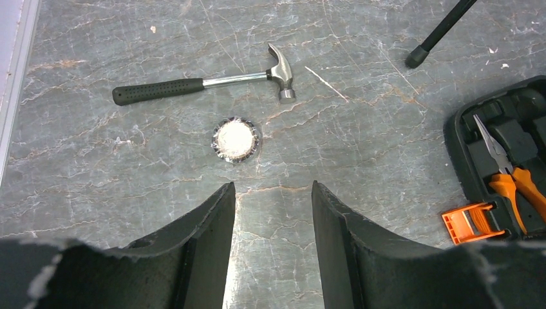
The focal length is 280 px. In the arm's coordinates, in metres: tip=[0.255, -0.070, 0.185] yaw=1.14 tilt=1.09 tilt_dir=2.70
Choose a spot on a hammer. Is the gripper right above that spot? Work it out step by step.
Hammer: at (127, 94)
Where the gripper would land: (273, 203)
Gap right in the picture ≈ -0.170 m
Gap up in the picture ≈ 0.126 m
Picture right, in the arm's axes = (cos(yaw), sin(yaw)) = (cos(1.14), sin(1.14)) = (0.418, 0.909)
Picture up, in the arm's axes = (-sin(yaw), cos(yaw)) = (-0.909, 0.418)
Move = gap right × picture right + gap up × picture up = -0.170 × (0.418, 0.909) + 0.126 × (-0.909, 0.418) = (-0.186, -0.102) m
Target = tip + move = (0.255, -0.070) + (-0.186, -0.102) = (0.069, -0.172) m
Length of the move = √((-0.186)² + (-0.102)²) = 0.212 m
Lined up (within 0.02 m)? 0.212 ≥ 0.02, so no
